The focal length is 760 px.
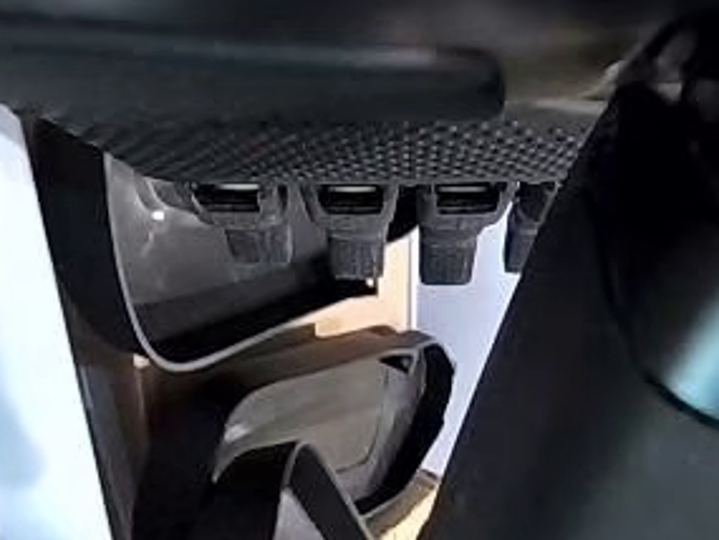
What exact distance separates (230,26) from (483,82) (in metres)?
0.02

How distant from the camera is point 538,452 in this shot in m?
0.06

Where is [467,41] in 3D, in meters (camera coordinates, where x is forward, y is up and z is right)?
(0.055, 0.016, 0.008)

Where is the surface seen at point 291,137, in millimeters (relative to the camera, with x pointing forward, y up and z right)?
(96, 16, -8)

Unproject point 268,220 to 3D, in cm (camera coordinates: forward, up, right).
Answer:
(14.2, 0.8, -1.6)

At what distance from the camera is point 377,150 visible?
9.7 centimetres

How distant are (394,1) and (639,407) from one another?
0.04m

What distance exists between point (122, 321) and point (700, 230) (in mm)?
306

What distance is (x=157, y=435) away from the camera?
15.15 inches

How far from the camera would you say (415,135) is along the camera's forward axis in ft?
0.28

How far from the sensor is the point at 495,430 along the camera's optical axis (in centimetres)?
6.9

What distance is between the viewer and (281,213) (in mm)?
140

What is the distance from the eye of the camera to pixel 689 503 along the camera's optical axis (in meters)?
0.06

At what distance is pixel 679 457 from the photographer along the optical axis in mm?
57

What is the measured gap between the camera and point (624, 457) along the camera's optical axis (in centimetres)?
5.9

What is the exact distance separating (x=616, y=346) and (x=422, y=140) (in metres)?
0.04
